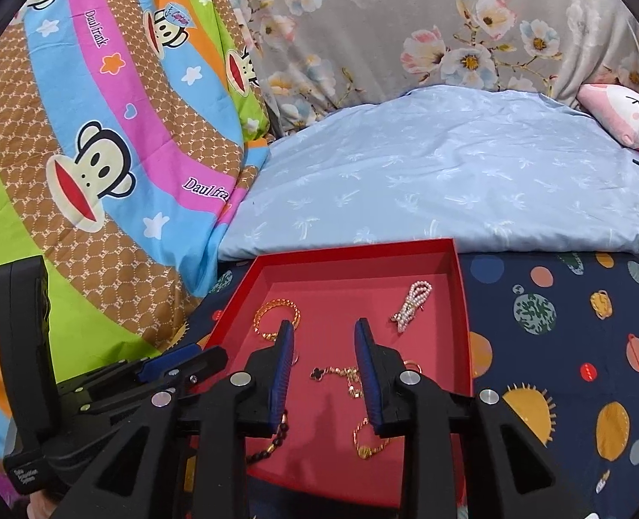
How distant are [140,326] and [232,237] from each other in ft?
0.696

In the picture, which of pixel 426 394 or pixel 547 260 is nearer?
pixel 426 394

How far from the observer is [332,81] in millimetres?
872

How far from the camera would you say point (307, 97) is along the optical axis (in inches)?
37.50

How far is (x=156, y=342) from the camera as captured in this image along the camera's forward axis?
333mm

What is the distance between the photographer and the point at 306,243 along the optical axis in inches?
13.93

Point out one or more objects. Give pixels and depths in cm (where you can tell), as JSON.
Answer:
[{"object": "black clover charm", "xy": [317, 373], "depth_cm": 23.6}, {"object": "pale blue pillow", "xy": [451, 168], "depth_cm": 39.7}, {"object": "navy planet-print sheet", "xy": [558, 361]}]

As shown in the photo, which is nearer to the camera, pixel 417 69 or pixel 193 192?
pixel 193 192

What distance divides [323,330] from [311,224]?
0.167 metres

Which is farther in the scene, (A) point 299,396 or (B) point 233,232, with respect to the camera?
(B) point 233,232

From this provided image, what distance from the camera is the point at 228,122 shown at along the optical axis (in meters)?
0.627

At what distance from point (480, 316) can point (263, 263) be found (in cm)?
26.8

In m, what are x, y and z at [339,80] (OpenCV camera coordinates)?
(0.076, -0.695, 0.864)

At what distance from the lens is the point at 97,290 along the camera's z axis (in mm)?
302

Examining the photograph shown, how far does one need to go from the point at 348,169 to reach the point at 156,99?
51.2cm

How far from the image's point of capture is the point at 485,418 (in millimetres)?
52

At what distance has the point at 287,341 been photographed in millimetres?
105

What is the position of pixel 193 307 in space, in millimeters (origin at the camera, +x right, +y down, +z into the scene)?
(-203, 77, 390)
